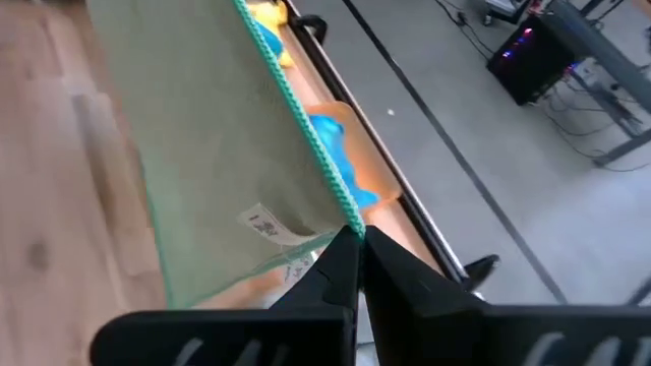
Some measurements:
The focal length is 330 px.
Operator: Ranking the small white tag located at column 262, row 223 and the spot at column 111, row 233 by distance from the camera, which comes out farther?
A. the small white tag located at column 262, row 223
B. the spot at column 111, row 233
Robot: B
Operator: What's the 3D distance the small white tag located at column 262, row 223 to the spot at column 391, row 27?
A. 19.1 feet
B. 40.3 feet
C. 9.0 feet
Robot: C
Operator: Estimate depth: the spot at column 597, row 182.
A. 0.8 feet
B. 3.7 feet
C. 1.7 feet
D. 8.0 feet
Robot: D
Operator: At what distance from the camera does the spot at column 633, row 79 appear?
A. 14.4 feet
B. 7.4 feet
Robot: B
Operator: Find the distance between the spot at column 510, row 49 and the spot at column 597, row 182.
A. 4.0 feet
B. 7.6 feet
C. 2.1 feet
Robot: A
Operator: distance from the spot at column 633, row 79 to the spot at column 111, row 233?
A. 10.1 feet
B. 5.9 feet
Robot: A
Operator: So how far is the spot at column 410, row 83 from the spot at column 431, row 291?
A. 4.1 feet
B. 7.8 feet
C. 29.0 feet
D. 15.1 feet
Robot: B
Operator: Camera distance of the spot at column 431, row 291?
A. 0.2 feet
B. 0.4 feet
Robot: A
